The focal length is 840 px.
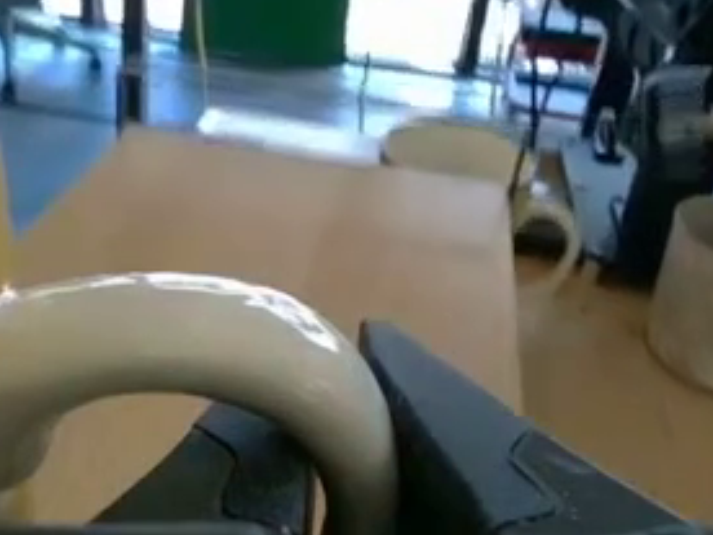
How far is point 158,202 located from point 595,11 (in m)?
0.568

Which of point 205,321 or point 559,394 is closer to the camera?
point 205,321

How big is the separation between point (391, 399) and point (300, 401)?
1.2 cm

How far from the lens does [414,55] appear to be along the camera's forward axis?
3434mm

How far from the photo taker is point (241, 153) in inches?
16.33

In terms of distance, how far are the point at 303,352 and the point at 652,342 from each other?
0.547 metres

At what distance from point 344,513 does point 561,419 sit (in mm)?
457

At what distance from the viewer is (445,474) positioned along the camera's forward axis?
70mm

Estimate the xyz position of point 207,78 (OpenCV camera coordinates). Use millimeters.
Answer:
(-557, -703, 3042)

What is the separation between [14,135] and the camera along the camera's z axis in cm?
257.7

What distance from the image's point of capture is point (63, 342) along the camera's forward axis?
0.253 feet

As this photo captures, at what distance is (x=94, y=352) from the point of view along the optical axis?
0.076m

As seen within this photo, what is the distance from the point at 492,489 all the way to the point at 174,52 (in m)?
3.276

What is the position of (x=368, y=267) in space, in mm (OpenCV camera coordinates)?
(4, 0, 345)

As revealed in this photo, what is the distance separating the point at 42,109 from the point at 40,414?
9.663 feet

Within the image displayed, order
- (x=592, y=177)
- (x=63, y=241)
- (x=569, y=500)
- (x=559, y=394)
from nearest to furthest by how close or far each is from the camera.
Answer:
1. (x=569, y=500)
2. (x=63, y=241)
3. (x=559, y=394)
4. (x=592, y=177)

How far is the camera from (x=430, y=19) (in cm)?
338.9

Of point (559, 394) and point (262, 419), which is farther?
point (559, 394)

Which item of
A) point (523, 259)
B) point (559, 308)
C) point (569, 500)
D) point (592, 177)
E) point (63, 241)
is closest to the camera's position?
point (569, 500)

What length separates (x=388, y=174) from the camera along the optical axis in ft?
1.374

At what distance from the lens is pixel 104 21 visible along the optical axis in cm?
319.9

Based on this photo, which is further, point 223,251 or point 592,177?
point 592,177

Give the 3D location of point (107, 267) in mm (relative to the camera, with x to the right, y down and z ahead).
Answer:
(-97, 0, 315)
